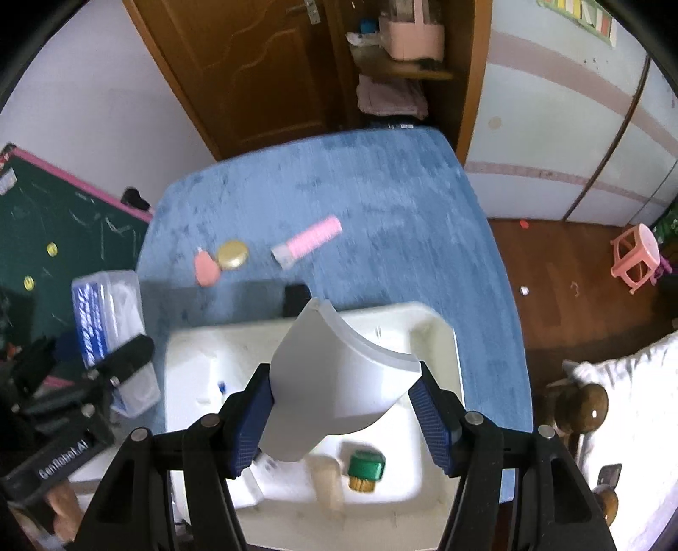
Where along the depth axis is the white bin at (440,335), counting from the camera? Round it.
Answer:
0.24 m
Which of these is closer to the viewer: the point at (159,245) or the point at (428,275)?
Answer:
the point at (428,275)
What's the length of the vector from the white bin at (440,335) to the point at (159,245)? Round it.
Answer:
0.51 m
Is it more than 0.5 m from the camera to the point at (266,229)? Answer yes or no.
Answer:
no
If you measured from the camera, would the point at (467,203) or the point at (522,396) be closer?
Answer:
the point at (522,396)
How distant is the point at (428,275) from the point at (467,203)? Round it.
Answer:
0.14 m
